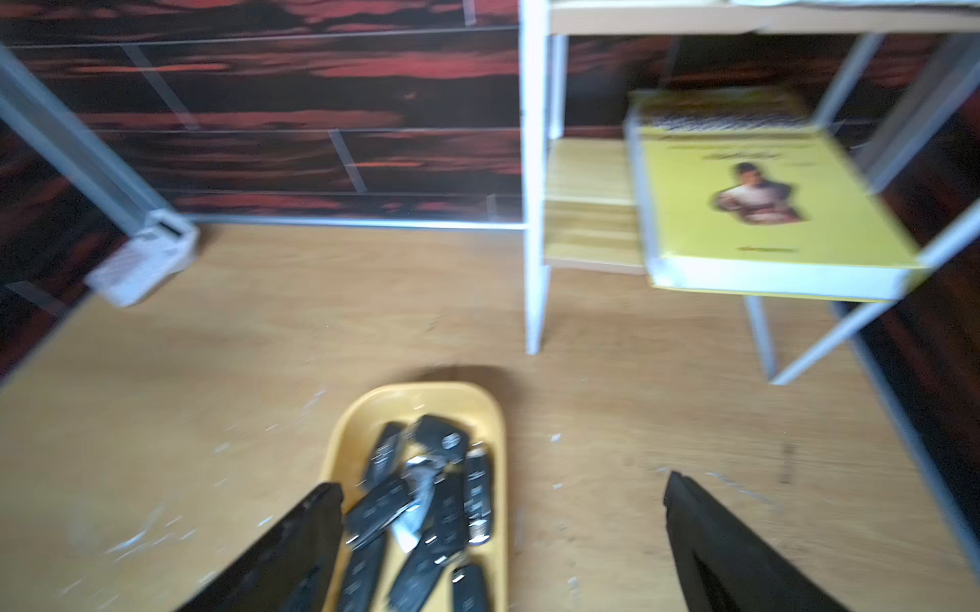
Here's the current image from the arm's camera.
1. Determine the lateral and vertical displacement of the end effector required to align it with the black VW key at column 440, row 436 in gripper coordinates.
left by 6.3 cm / down by 20.3 cm
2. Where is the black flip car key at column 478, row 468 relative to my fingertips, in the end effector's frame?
left by 2.1 cm / down by 21.1 cm / forward by 18.1 cm
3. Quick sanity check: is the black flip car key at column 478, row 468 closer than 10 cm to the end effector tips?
no
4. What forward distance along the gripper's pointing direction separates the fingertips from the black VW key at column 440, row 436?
around 21.2 cm
